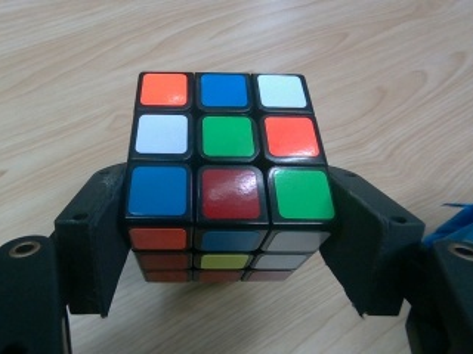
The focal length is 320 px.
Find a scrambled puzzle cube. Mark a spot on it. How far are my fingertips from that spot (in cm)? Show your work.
Where the fingertips would meet: pixel (220, 198), depth ≈ 11.4 cm
Scrambled puzzle cube: pixel (229, 210), depth ≈ 8.3 cm
Ahead = object depth - fingertip depth = 8.3 - 11.4 = -3.1 cm
Right of the fingertips ≈ 0.0 cm
Down from the fingertips ≈ 0.1 cm
Straight-line distance = √(ahead² + right² + down²) = √((-3.1)² + 0.0² + 0.1²) = 3.1 cm
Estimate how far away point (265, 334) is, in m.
0.142
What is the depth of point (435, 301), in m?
0.060
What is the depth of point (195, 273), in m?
0.111
